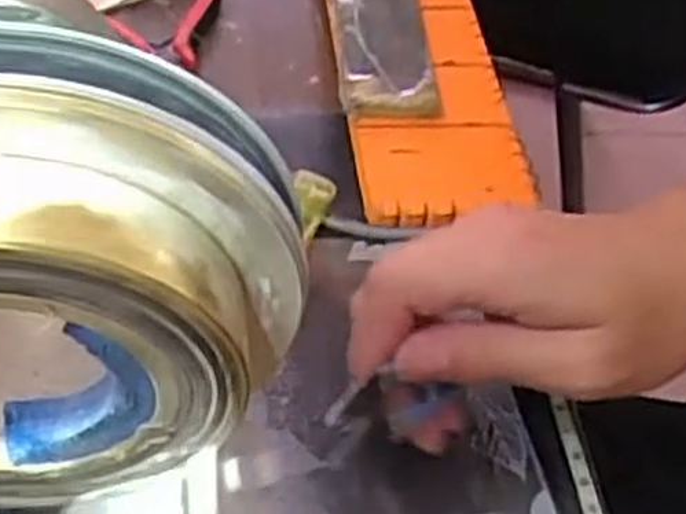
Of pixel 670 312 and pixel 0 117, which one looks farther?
pixel 670 312

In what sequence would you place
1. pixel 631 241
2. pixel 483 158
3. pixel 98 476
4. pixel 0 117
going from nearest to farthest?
pixel 0 117 → pixel 98 476 → pixel 631 241 → pixel 483 158

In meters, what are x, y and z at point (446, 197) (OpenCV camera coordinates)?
(0.041, -0.025, 0.436)

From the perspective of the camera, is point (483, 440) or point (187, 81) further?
point (483, 440)

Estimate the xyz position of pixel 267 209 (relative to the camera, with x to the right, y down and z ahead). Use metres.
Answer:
(-0.015, -0.009, 0.197)

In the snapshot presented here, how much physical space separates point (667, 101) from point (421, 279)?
0.676 metres

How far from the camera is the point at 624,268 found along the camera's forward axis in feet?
1.120

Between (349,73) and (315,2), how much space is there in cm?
8.4

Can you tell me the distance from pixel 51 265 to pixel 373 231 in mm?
267

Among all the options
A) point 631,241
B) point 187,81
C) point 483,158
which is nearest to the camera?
point 187,81

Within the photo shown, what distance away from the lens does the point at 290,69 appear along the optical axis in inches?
19.55

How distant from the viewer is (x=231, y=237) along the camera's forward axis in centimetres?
20.0

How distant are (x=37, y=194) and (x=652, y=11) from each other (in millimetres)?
817

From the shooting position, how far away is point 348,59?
1.547 ft

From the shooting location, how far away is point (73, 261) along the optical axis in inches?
6.71

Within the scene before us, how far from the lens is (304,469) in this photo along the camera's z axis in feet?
1.194

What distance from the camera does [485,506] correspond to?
1.208 feet

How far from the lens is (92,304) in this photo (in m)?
0.180

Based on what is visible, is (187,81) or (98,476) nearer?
(187,81)

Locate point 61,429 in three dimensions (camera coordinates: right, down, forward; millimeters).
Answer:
(-61, 38, 220)

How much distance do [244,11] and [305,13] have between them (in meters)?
0.034

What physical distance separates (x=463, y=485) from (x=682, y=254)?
0.350 feet

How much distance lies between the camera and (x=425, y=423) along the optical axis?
349 millimetres
